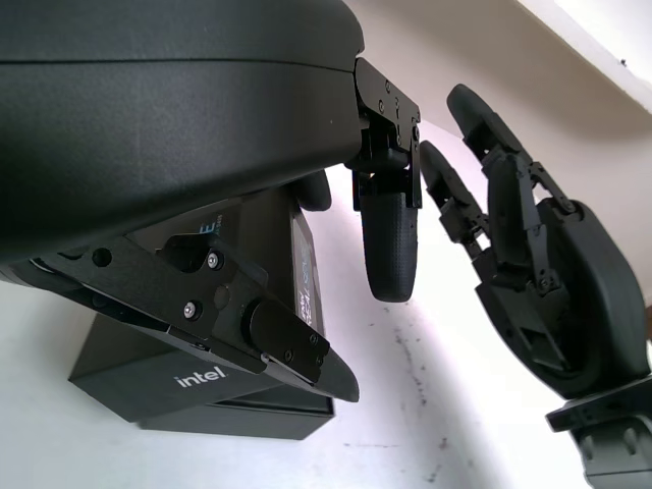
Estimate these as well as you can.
Say whether pixel (225, 462) is located less than 46 centimeters from the camera that shot this. yes
So how far away from us is pixel (572, 329) in this picture, in cm? No need to be exact. 20
how far away is pixel (357, 467) from the camera in this shot
Report lengths in cm. No need to be exact. 23
